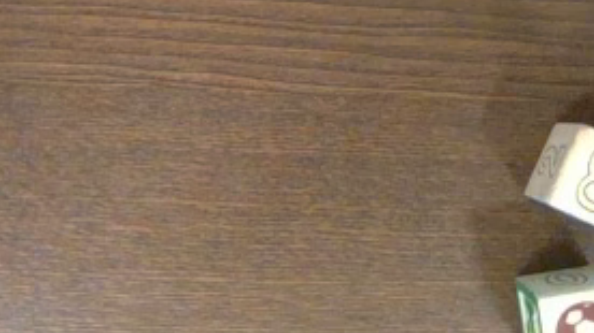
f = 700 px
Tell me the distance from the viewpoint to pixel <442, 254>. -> Depth: 27 centimetres.
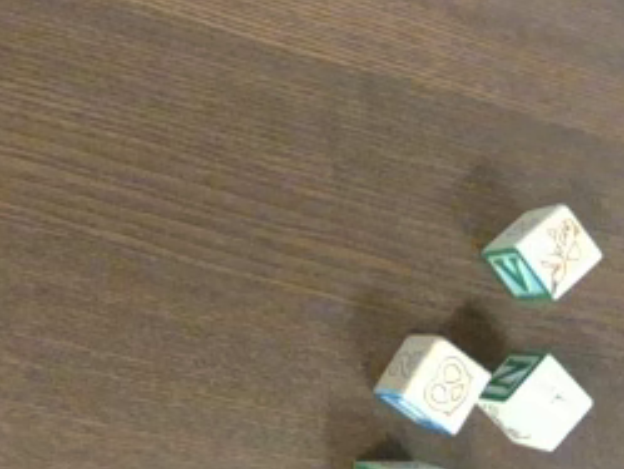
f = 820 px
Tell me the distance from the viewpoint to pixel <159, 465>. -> Depth: 33 centimetres.
